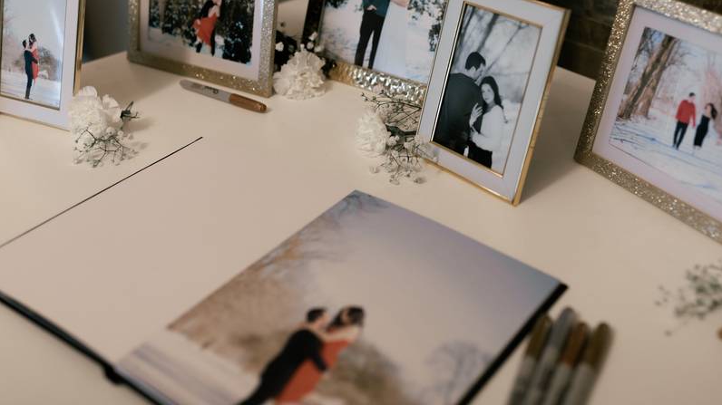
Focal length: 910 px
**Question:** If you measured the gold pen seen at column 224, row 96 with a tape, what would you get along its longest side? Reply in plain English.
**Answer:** End to end, the gold pen seen at column 224, row 96 spans about 0.13 m.

